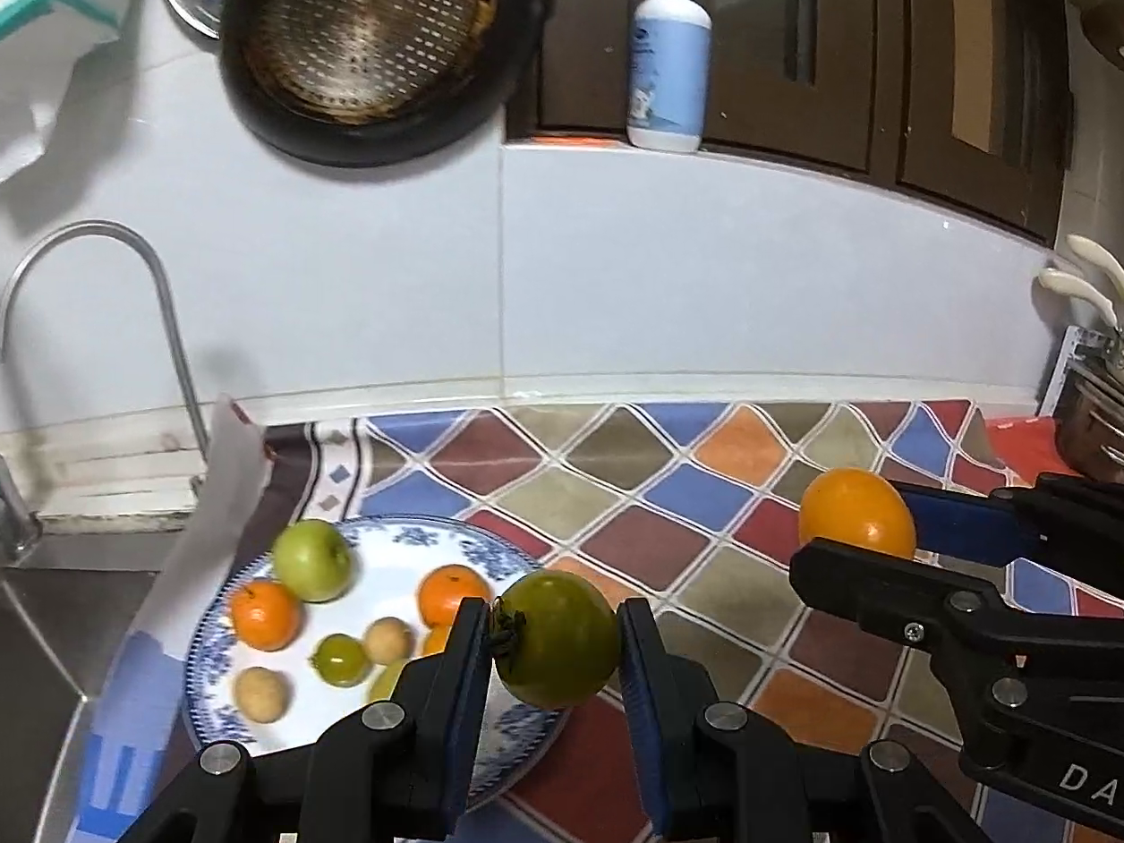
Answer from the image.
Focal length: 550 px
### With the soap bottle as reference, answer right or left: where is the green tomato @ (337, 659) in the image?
left

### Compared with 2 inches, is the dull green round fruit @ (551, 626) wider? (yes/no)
no

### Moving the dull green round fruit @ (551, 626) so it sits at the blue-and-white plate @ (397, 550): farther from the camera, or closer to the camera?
farther

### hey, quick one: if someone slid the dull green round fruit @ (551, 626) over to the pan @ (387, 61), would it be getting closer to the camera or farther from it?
farther

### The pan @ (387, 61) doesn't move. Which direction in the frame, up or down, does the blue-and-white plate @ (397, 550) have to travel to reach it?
up

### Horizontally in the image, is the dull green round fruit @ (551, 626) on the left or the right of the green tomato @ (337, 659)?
right

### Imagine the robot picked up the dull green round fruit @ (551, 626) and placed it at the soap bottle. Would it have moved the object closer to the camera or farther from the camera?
farther

